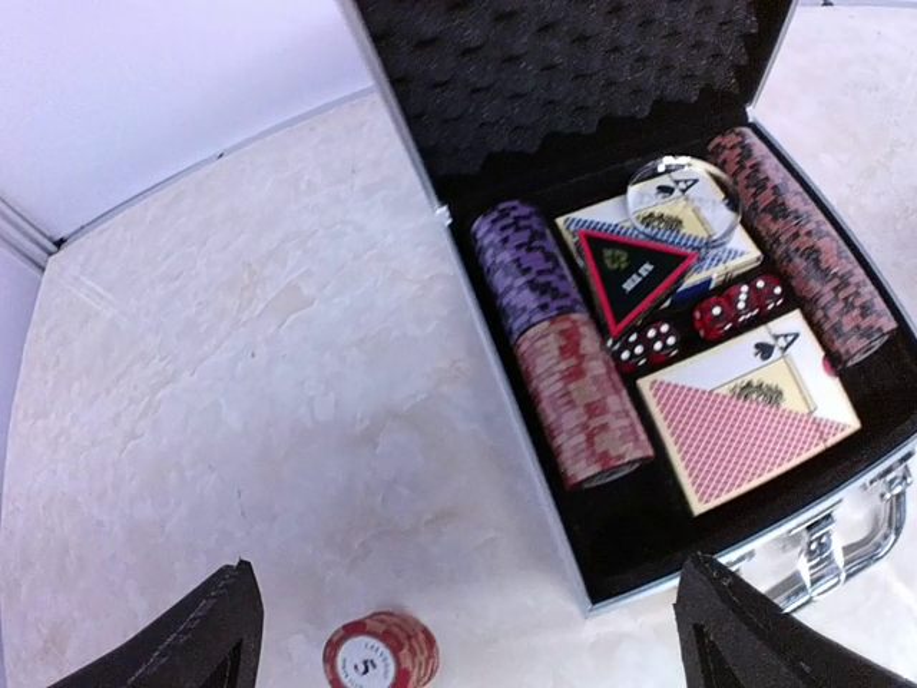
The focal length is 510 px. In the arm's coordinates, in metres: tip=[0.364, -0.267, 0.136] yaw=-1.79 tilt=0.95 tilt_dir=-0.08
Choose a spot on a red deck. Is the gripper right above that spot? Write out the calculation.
Red deck: pixel (745, 430)
Going straight down, the gripper lands at: (523, 589)
Offset right in the picture ≈ 0.102 m
Offset up in the picture ≈ 0.054 m
Picture right, in the arm's axes = (cos(yaw), sin(yaw)) = (cos(-1.79), sin(-1.79)) = (-0.217, -0.976)
Picture up, in the arm's axes = (-sin(yaw), cos(yaw)) = (0.976, -0.217)
Move = offset right * picture right + offset up * picture up = 0.102 * (-0.217, -0.976) + 0.054 * (0.976, -0.217) = (0.031, -0.111) m
New position = tip + move = (0.364, -0.267) + (0.031, -0.111) = (0.395, -0.378) m
Length of the move = sqrt(0.031^2 + (-0.111)^2) = 0.115 m
Lined up (within 0.02 m)? 0.115 >= 0.02, so no
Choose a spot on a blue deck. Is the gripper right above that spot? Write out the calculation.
Blue deck: pixel (602, 218)
Going straight down, the gripper lands at: (523, 589)
Offset right in the picture ≈ 0.057 m
Offset up in the picture ≈ 0.175 m
Picture right, in the arm's axes = (cos(yaw), sin(yaw)) = (cos(-1.79), sin(-1.79)) = (-0.217, -0.976)
Picture up, in the arm's axes = (-sin(yaw), cos(yaw)) = (0.976, -0.217)
Move = offset right * picture right + offset up * picture up = 0.057 * (-0.217, -0.976) + 0.175 * (0.976, -0.217) = (0.158, -0.094) m
New position = tip + move = (0.364, -0.267) + (0.158, -0.094) = (0.522, -0.361) m
Length of the move = sqrt(0.158^2 + (-0.094)^2) = 0.184 m
Lined up (within 0.02 m)? 0.184 >= 0.02, so no
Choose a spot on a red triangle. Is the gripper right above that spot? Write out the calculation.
Red triangle: pixel (631, 275)
Going straight down, the gripper lands at: (523, 589)
Offset right in the picture ≈ 0.063 m
Offset up in the picture ≈ 0.131 m
Picture right, in the arm's axes = (cos(yaw), sin(yaw)) = (cos(-1.79), sin(-1.79)) = (-0.217, -0.976)
Picture up, in the arm's axes = (-sin(yaw), cos(yaw)) = (0.976, -0.217)
Move = offset right * picture right + offset up * picture up = 0.063 * (-0.217, -0.976) + 0.131 * (0.976, -0.217) = (0.114, -0.090) m
New position = tip + move = (0.364, -0.267) + (0.114, -0.090) = (0.478, -0.357) m
Length of the move = sqrt(0.114^2 + (-0.090)^2) = 0.145 m
Lined up (within 0.02 m)? 0.145 >= 0.02, so no
